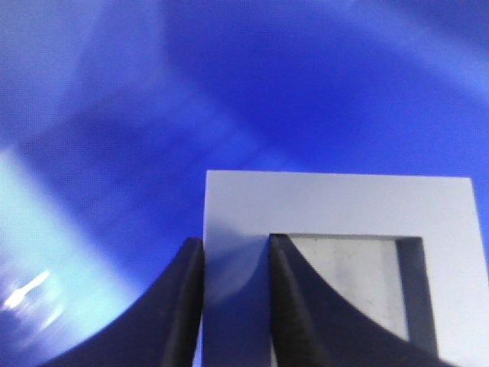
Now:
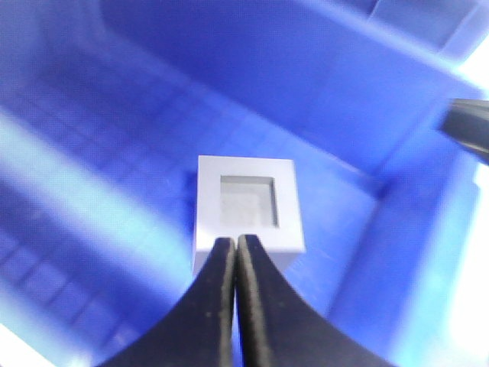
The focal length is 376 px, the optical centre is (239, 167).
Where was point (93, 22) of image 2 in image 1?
[151, 47]
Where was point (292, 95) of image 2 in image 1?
hidden
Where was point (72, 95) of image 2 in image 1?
[108, 144]
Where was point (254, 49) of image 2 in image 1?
[373, 126]
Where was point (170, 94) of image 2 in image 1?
[235, 157]
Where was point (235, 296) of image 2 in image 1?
on the gripper
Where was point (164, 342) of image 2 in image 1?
on the gripper
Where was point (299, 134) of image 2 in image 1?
hidden
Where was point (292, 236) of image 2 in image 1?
out of view
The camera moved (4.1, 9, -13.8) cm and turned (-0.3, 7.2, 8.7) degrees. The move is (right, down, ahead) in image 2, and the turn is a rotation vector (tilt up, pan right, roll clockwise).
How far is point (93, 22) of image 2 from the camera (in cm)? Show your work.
Same point in image 1: (151, 47)
Lens distortion: small
With the camera's turn undone = (151, 47) rotated by (0.3, -7.2, -8.7) degrees = (81, 59)
Disparity in y = 59 - 22 = 37 px
Pixels from centre = 59 - 167 = -108 px
Depth = (focal length * move down - pixels from centre * move ahead) / disparity = (376 * 9 - (-108) * (-13.8)) / 37 = (3384 - 1490.4) / 37 = 1893.6 / 37 = 51.2 cm
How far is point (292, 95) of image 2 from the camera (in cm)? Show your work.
Same point in image 1: hidden, so can't triangulate
Depth by eye ≈ 44.0 cm
